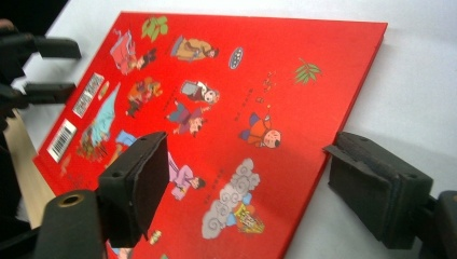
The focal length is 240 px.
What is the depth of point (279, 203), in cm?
8.9
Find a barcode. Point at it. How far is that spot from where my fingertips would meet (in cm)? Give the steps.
Where the fingertips would meet: pixel (246, 143), depth ~ 11.2 cm
Barcode: pixel (61, 139), depth ~ 21.5 cm
Forward = object depth - fingertip depth = 21.5 - 11.2 = 10.3 cm
Right of the fingertips ~ -16.2 cm
Down from the fingertips ~ 0.3 cm
Total distance = sqrt(forward**2 + right**2 + down**2) = sqrt(10.3**2 + (-16.2)**2 + 0.3**2) = 19.2 cm
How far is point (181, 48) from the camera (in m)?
0.173
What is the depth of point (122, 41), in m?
0.220
